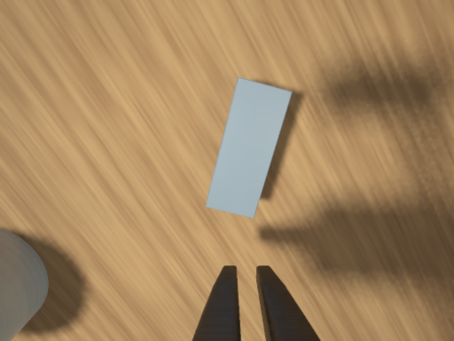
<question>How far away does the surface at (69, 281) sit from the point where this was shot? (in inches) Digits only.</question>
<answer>7.7</answer>
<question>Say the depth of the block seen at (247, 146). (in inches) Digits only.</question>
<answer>5.5</answer>
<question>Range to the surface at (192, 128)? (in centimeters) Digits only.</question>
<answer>16.8</answer>
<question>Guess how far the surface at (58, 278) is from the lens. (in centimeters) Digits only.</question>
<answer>19.5</answer>
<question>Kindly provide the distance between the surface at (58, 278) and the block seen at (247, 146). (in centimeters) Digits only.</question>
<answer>16.3</answer>
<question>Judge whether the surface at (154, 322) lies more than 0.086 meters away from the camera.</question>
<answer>Yes.</answer>
